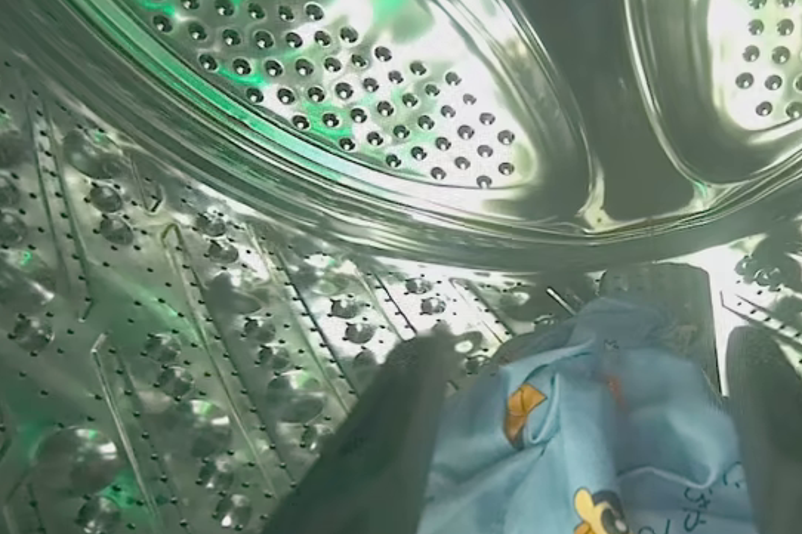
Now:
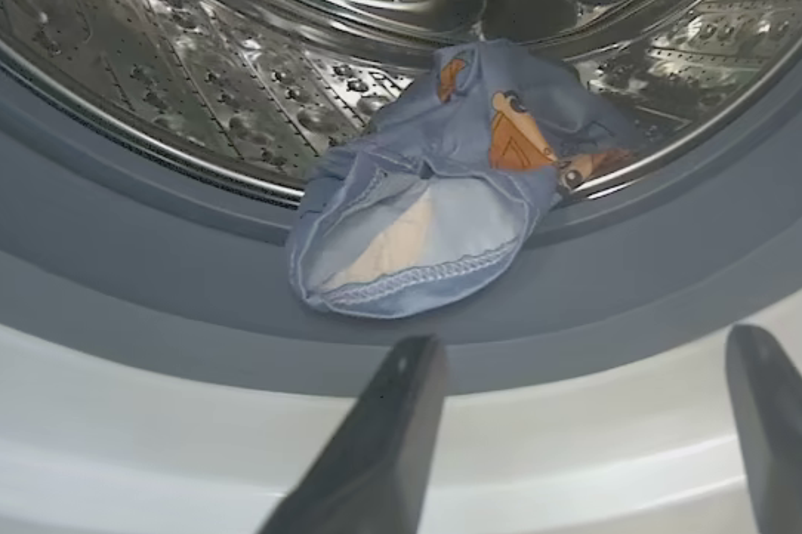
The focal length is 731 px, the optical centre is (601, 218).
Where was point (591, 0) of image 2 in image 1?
[722, 179]
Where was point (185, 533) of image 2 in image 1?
out of view
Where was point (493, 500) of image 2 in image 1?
out of view
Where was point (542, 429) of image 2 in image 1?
out of view
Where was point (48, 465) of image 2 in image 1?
out of view
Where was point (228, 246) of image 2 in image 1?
out of view
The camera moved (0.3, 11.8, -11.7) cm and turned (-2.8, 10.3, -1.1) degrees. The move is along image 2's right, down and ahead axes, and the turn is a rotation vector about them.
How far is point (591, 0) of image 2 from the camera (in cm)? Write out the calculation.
Match in image 1: (722, 179)
Lens distortion: small
Corrected for the turn = (722, 179) rotated by (2.8, -10.3, 1.1) degrees = (591, 145)
Shift in y = 145 - 0 = 145 px
Pixels from centre = 145 - 218 = -73 px
Depth = (focal length * move down - pixels from centre * move ahead) / shift = (731 * 11.8 - (-73) * (-11.7)) / 145 = (8625.8 - 854.1) / 145 = 7771.7 / 145 = 53.6 cm
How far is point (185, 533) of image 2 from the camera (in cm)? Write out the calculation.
Match in image 1: out of view, so can't triangulate
Estimated depth ≈ 27.0 cm
